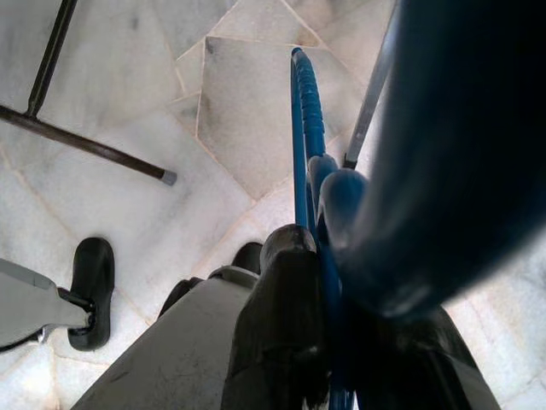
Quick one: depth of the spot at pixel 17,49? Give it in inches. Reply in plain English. 27.0in from the camera.
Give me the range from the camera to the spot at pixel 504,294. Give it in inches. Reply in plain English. The camera is 24.5in from the spot at pixel 504,294.
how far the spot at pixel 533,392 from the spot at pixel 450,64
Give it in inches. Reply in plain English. It comes to 30.4in.
